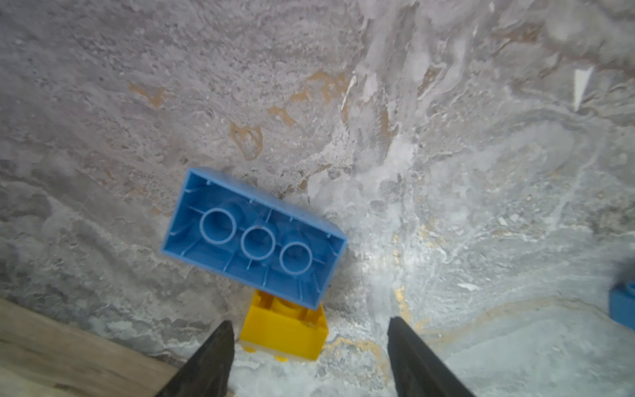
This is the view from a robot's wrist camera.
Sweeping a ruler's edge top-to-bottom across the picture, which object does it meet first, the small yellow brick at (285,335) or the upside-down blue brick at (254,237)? the upside-down blue brick
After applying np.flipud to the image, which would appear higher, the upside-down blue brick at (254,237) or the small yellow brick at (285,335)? the small yellow brick
